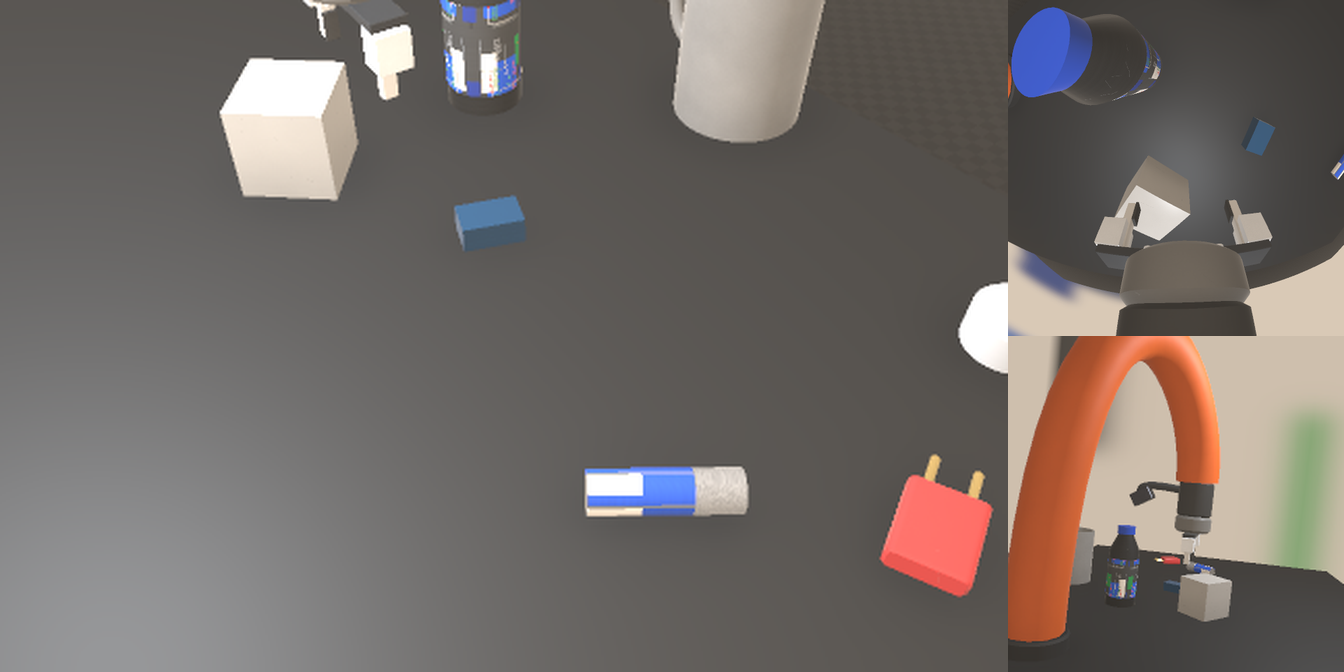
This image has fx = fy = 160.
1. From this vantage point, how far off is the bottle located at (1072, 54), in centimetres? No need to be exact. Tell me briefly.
Maybe 3 centimetres.
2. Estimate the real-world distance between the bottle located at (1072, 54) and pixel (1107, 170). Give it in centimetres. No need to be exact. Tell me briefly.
Around 19 centimetres.
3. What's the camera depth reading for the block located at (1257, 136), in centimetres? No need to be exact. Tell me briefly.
It's roughly 16 centimetres from the lens.
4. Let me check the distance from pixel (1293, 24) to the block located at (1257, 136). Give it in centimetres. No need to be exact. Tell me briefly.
Approximately 16 centimetres.
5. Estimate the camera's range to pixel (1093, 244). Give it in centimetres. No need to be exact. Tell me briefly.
Depth: 31 centimetres.
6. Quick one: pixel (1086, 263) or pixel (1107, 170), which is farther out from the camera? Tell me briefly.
Pixel (1086, 263), by depth.
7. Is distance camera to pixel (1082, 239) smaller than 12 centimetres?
no
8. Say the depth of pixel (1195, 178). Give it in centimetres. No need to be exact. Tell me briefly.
It's about 21 centimetres away.
